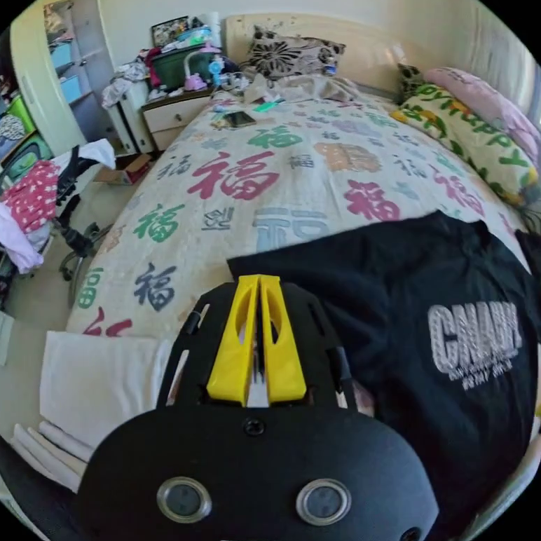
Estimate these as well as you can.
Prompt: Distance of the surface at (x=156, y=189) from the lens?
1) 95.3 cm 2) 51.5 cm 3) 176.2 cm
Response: 2

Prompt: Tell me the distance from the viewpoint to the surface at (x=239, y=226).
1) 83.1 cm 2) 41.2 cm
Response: 2

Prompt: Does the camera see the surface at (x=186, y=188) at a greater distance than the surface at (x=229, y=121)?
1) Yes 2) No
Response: 2

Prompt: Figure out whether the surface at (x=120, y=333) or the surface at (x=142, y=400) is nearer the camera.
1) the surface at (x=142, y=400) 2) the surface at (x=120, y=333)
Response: 1

